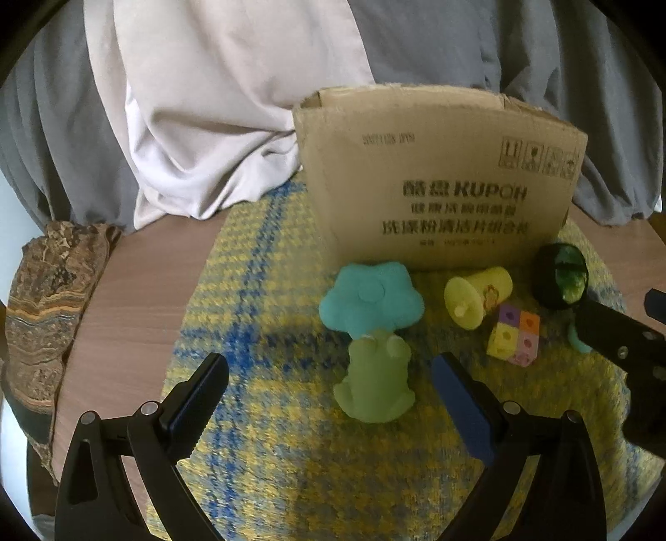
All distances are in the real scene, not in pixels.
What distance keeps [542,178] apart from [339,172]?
0.15 m

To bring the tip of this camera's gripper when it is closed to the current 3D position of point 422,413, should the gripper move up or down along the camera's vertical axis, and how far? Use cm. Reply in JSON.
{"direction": "down", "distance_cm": 5.4}

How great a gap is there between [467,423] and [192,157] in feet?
1.42

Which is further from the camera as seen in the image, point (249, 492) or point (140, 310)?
point (140, 310)

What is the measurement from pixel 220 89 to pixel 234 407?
0.38 m

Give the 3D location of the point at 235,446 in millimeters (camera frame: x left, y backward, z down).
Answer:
(70, -149, 119)

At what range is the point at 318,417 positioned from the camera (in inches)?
6.29

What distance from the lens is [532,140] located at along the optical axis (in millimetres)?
113

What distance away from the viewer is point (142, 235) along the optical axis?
0.40 m

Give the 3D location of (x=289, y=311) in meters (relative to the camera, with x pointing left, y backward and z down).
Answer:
(0.037, -0.223, 0.026)

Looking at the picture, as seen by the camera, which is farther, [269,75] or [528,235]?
[269,75]

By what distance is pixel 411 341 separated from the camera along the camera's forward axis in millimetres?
186

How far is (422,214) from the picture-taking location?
0.18 meters

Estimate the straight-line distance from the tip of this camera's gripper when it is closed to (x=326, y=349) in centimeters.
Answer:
6.6

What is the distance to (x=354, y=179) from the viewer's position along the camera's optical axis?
0.524ft

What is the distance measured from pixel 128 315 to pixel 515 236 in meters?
0.45

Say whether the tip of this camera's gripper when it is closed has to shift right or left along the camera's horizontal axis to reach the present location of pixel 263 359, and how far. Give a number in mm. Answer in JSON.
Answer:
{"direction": "left", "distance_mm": 55}

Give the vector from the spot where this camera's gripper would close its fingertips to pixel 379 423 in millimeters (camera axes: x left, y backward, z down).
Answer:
(-32, -20, 60)

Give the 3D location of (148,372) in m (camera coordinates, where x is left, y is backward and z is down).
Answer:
(0.189, -0.203, 0.094)

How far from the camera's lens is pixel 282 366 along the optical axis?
0.19m

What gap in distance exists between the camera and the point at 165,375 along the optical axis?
19.9 centimetres

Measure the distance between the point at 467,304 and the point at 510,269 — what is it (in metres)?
0.10

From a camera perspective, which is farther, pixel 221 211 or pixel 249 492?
pixel 221 211

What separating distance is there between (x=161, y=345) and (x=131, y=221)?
39.5 cm

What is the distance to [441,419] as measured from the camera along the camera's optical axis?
0.14 metres

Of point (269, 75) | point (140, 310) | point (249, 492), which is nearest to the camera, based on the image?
point (249, 492)

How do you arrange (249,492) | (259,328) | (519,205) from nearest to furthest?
(249,492) < (519,205) < (259,328)
